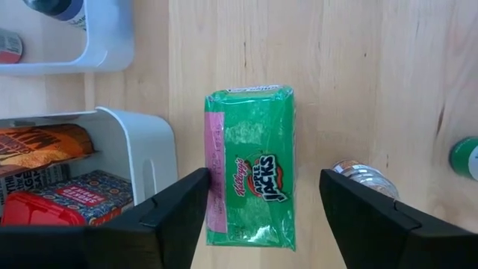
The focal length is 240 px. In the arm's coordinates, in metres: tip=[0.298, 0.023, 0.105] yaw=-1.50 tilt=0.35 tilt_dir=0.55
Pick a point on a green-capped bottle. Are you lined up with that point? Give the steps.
Green-capped bottle: pixel (464, 152)
Going straight down, the gripper lands at: (263, 179)
Error right in the image ≈ 0.147 m
Error up in the image ≈ 0.003 m
Image right, in the arm's axes = (cos(yaw), sin(yaw)) = (cos(-1.50), sin(-1.50)) = (0.071, -0.997)
Image up, in the arm's axes = (-sin(yaw), cos(yaw)) = (0.997, 0.071)
Move = error right * image right + error up * image up = 0.147 * (0.071, -0.997) + 0.003 * (0.997, 0.071) = (0.013, -0.146) m
Target = tip + move = (0.298, 0.023) + (0.013, -0.146) = (0.311, -0.123) m
Distance to move = sqrt(0.013^2 + (-0.146)^2) = 0.147 m
Lined up (within 0.02 m)? 0.147 >= 0.02, so no
